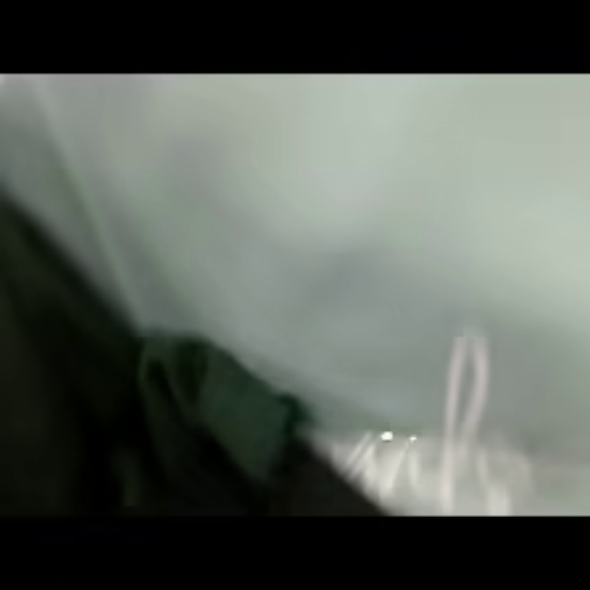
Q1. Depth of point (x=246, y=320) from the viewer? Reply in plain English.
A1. The camera sees point (x=246, y=320) at a depth of 16.2 centimeters.

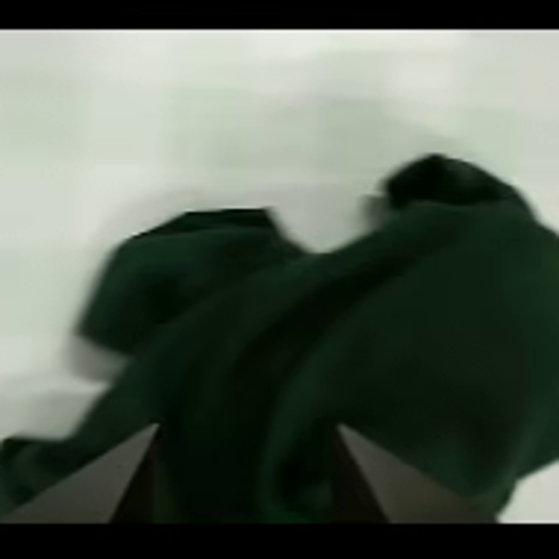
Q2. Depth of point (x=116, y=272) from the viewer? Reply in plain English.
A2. The camera sees point (x=116, y=272) at a depth of 32.4 centimeters.

